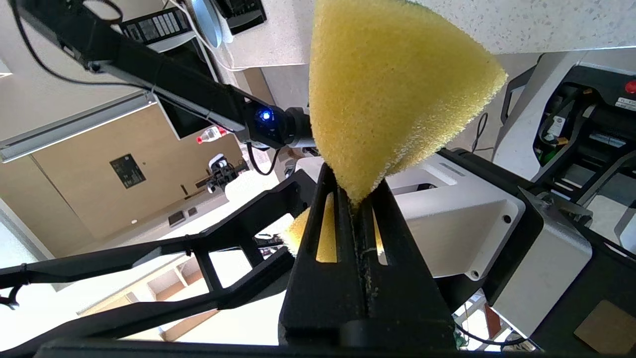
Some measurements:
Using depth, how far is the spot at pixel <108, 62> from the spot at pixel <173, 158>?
Roughly 4035 millimeters in a straight line.
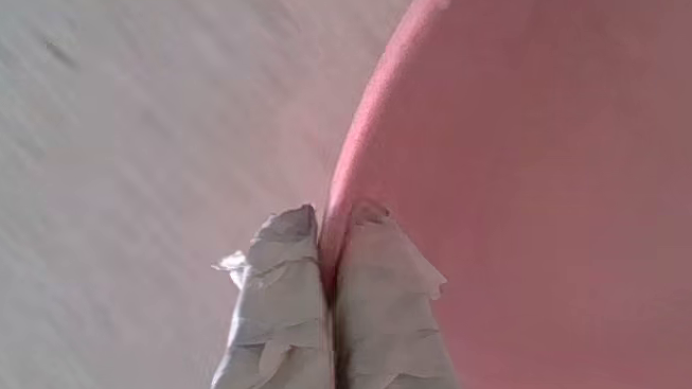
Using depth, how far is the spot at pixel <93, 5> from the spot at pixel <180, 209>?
Roughly 48 millimeters in a straight line.
